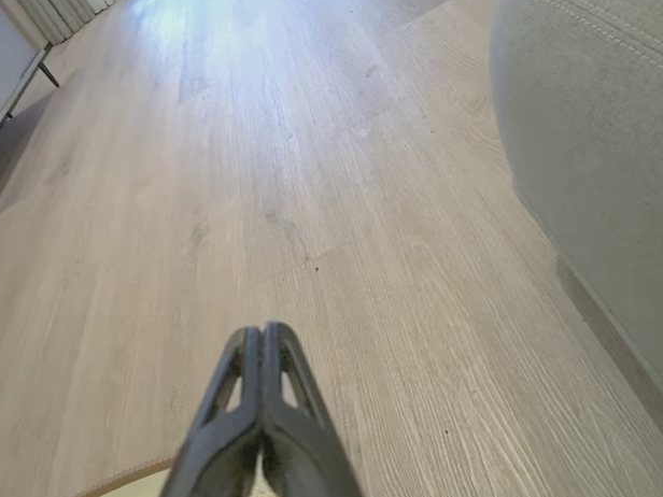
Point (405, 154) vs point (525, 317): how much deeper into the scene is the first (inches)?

roughly 11.9 inches

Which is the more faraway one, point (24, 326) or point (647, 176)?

point (24, 326)

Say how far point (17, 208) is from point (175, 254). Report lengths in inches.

roughly 37.3 inches

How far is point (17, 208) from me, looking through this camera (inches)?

roughly 64.7 inches

